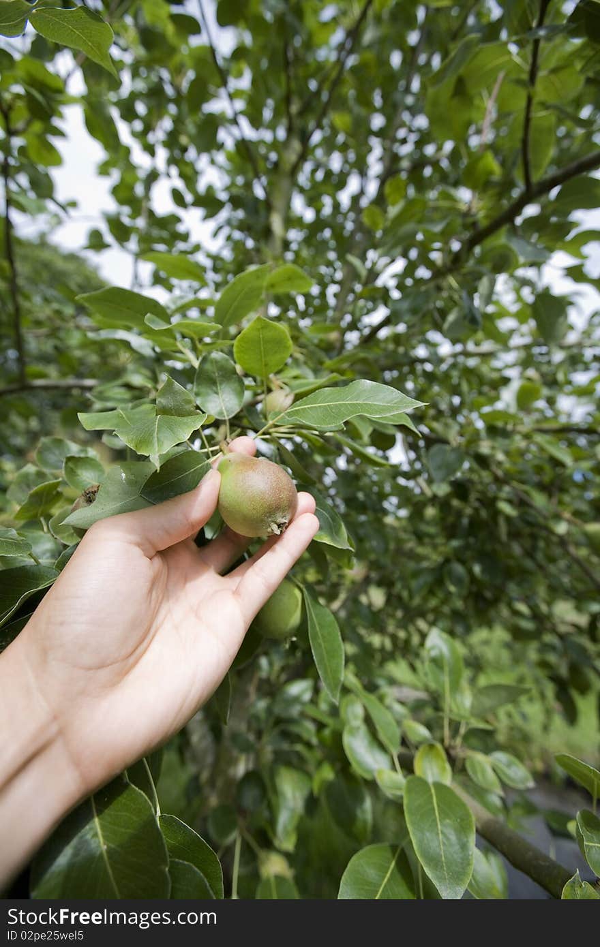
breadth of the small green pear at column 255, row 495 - 39 mm.
